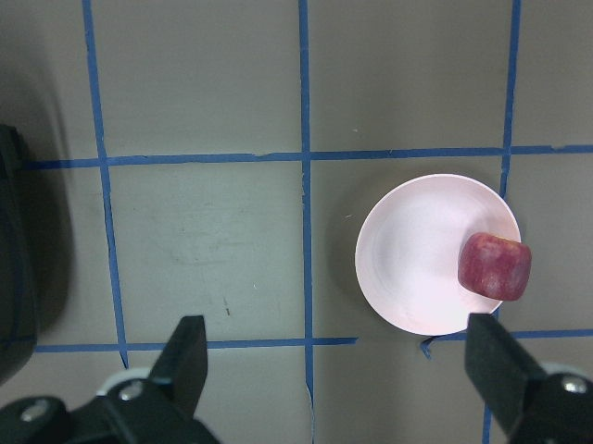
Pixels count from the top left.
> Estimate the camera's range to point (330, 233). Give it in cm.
Maybe 53.4 centimetres.
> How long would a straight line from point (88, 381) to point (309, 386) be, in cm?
Looks like 29.0 centimetres.
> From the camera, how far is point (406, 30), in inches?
The camera is 19.3 inches from point (406, 30).
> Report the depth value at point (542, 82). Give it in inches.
19.9 inches or so.
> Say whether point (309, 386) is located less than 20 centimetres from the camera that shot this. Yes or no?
No.
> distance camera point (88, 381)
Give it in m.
It's about 0.565 metres away.
